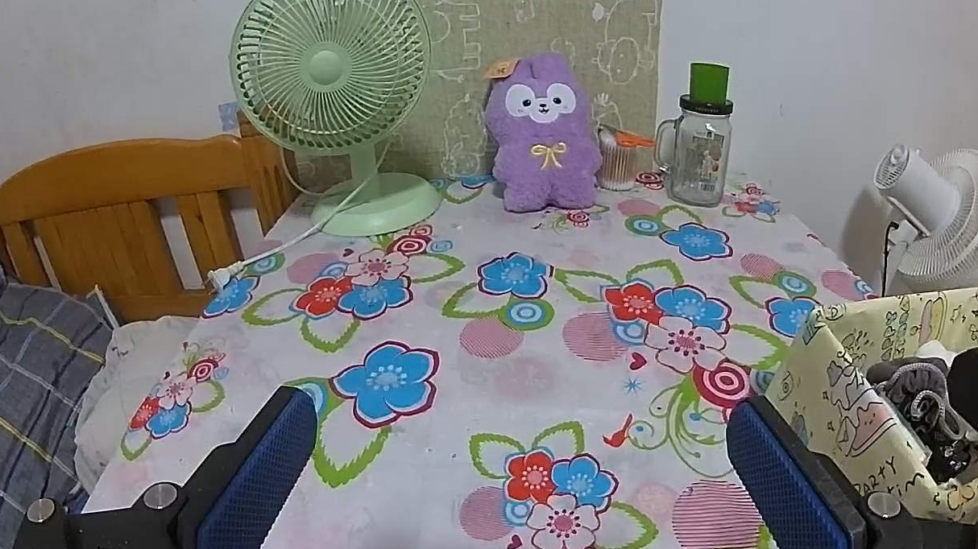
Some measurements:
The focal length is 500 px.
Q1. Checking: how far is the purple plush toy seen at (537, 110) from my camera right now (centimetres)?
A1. 60.6cm

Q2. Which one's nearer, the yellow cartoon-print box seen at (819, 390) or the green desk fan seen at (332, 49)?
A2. the yellow cartoon-print box

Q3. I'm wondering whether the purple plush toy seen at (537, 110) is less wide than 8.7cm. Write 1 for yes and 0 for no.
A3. 0

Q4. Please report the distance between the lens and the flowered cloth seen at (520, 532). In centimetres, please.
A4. 24.7cm

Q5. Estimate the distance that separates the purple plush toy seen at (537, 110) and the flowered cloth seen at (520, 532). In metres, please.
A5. 0.491m

